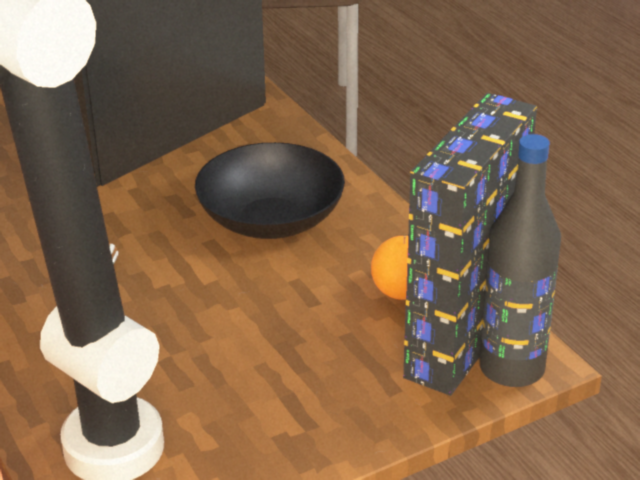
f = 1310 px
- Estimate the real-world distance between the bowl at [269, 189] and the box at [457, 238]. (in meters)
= 0.51
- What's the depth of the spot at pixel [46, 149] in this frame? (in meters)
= 1.13
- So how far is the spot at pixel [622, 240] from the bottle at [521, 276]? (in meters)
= 1.78
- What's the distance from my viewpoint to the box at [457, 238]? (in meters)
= 1.34
